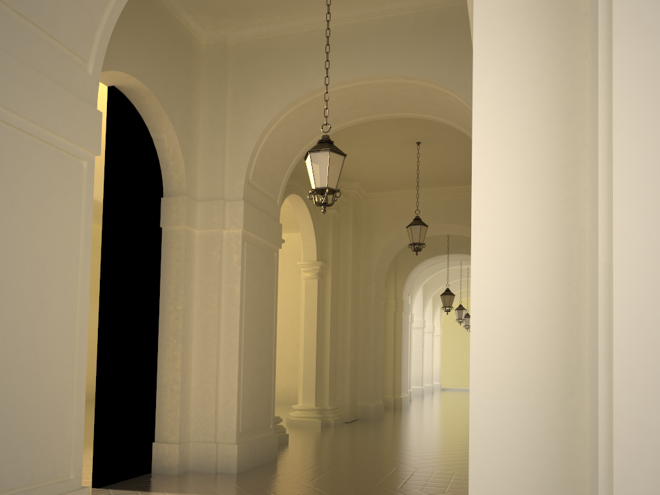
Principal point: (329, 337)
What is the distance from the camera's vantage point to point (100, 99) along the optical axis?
11.1m

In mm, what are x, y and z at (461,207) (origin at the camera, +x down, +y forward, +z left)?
(-3647, 15795, -3688)

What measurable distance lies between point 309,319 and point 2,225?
10.5 m

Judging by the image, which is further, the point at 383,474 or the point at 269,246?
the point at 269,246

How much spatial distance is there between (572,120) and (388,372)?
1805 cm

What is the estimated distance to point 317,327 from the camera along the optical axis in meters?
14.7

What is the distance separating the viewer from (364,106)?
28.7 feet

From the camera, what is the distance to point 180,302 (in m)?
8.15

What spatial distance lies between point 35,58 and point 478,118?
388 centimetres

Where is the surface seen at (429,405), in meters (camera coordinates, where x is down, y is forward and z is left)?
(2.73, 22.60, -3.99)

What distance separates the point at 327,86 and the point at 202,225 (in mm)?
2985

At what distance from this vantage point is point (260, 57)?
8.40 metres

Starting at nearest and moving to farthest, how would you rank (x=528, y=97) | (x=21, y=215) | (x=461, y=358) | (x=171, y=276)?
(x=528, y=97) < (x=21, y=215) < (x=171, y=276) < (x=461, y=358)

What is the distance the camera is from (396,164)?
552 inches

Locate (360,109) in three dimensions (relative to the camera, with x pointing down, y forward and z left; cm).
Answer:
(-358, 888, -48)

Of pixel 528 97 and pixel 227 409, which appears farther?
pixel 227 409

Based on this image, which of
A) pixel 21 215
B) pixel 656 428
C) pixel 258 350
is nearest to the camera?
pixel 656 428

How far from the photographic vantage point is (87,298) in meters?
5.31

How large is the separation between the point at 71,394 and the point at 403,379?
16.8 m

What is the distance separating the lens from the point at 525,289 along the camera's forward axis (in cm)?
282

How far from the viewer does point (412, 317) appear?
25.8m

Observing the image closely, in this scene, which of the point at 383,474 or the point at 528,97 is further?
the point at 383,474

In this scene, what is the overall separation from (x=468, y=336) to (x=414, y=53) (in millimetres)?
35255
